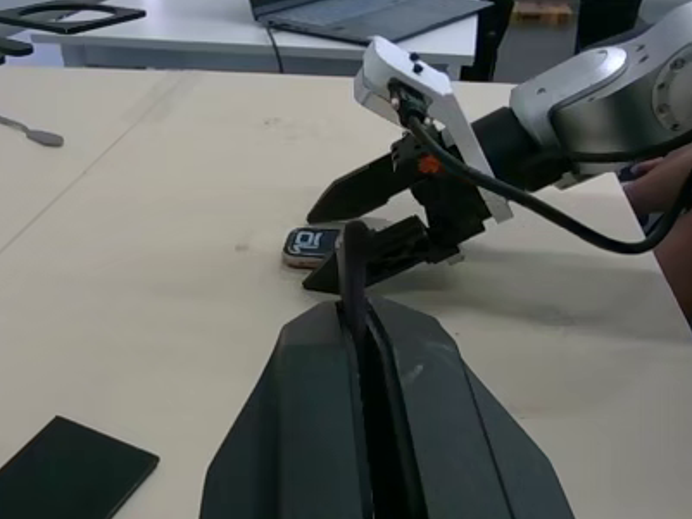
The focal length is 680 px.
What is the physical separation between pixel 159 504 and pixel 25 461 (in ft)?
0.203

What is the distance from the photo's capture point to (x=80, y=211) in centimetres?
45.3

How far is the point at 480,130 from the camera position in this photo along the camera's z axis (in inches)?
14.77

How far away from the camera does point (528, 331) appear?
35.2 cm

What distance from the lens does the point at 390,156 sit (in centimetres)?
38.4

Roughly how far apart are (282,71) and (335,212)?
577 millimetres

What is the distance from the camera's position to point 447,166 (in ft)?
1.083

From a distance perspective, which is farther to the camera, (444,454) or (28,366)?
(28,366)

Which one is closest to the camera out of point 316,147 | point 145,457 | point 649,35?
point 145,457

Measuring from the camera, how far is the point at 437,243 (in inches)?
14.57

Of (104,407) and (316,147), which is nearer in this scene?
(104,407)

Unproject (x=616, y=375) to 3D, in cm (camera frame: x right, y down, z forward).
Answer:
(12.8, 5.5, 32.7)

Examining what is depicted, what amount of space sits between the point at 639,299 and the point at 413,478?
1.155 ft

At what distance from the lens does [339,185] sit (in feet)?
1.323

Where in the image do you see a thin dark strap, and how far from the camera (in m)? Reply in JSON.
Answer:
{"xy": [351, 273], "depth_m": 0.099}

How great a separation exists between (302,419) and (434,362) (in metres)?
0.018

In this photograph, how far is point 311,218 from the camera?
421 millimetres

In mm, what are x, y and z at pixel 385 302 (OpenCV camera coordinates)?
(5, 6, 92)
